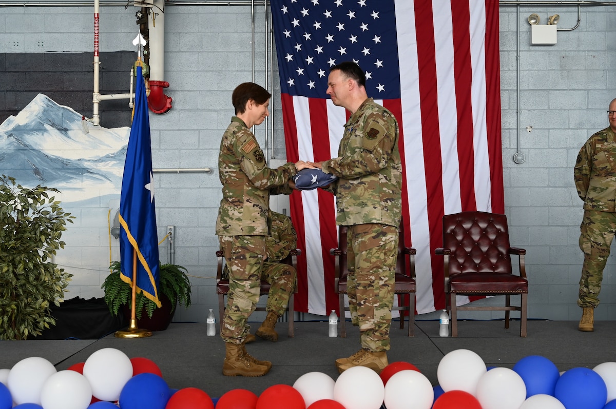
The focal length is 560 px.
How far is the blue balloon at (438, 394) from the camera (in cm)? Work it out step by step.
Opposite edges: (434, 386), (434, 402)
Real size ≈ 6.8 cm
Size in pixels = 402 - 386 = 16 px
Depth = focal length · real size / size in pixels = 560 · 6.8 / 16 = 238.0 cm
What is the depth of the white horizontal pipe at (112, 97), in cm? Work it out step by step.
Opposite edges: (97, 97), (130, 96)
Real size ≈ 30.0 cm
Size in pixels = √((130 - 97)² + (97 - 96)²) = 33 px
Depth = focal length · real size / size in pixels = 560 · 30.0 / 33 = 509.1 cm
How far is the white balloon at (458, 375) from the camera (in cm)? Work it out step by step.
Opposite edges: (437, 371), (486, 371)
Real size ≈ 19.7 cm
Size in pixels = 486 - 437 = 49 px
Depth = focal length · real size / size in pixels = 560 · 19.7 / 49 = 225.1 cm
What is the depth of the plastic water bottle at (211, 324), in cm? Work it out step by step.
Opposite edges: (211, 308), (211, 336)
Real size ≈ 21.3 cm
Size in pixels = 336 - 308 = 28 px
Depth = focal length · real size / size in pixels = 560 · 21.3 / 28 = 426.0 cm
